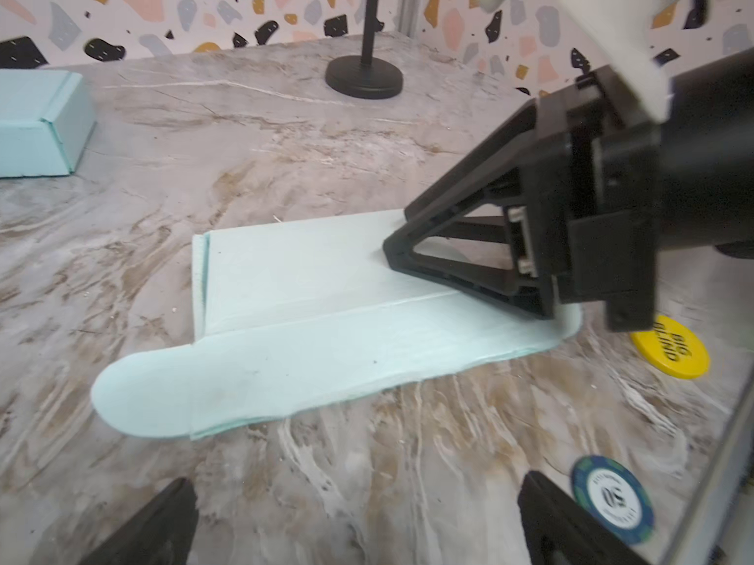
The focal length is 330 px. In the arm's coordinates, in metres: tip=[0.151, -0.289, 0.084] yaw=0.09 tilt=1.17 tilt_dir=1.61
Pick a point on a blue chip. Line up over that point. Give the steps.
Blue chip: pixel (612, 498)
Where the gripper would land: (333, 543)
Gap right in the image ≈ 0.147 m
Gap up in the image ≈ 0.019 m
Image right, in the arm's axes = (cos(yaw), sin(yaw)) = (cos(0.09), sin(0.09)) = (0.996, 0.090)
Image up, in the arm's axes = (-sin(yaw), cos(yaw)) = (-0.090, 0.996)
Move = gap right × image right + gap up × image up = 0.147 × (0.996, 0.090) + 0.019 × (-0.090, 0.996) = (0.145, 0.032) m
Target = tip + move = (0.151, -0.289) + (0.145, 0.032) = (0.296, -0.257) m
Length of the move = √(0.145² + 0.032²) = 0.148 m
Lined up already (within 0.02 m)? 0.148 ≥ 0.02, so no
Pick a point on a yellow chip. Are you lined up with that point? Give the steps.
Yellow chip: pixel (671, 346)
Where the gripper would land: (333, 543)
Gap right in the image ≈ 0.240 m
Gap up in the image ≈ 0.111 m
Image right, in the arm's axes = (cos(yaw), sin(yaw)) = (cos(0.09), sin(0.09)) = (0.996, 0.090)
Image up, in the arm's axes = (-sin(yaw), cos(yaw)) = (-0.090, 0.996)
Move = gap right × image right + gap up × image up = 0.240 × (0.996, 0.090) + 0.111 × (-0.090, 0.996) = (0.229, 0.132) m
Target = tip + move = (0.151, -0.289) + (0.229, 0.132) = (0.380, -0.157) m
Length of the move = √(0.229² + 0.132²) = 0.264 m
Lined up (within 0.02 m)? 0.264 ≥ 0.02, so no
